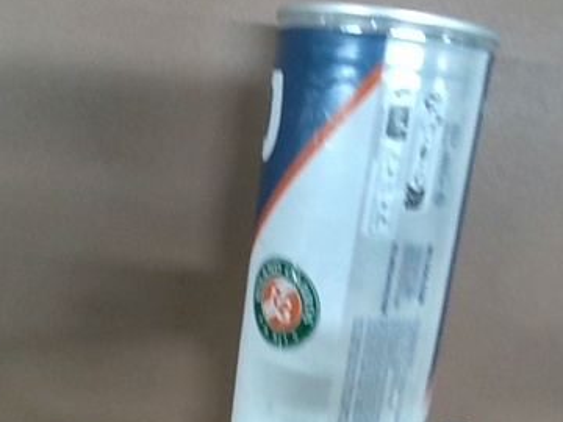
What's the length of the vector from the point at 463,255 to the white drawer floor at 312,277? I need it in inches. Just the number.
not in this picture
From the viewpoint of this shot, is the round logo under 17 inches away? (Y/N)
Y
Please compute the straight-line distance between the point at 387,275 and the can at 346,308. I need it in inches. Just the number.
0.6
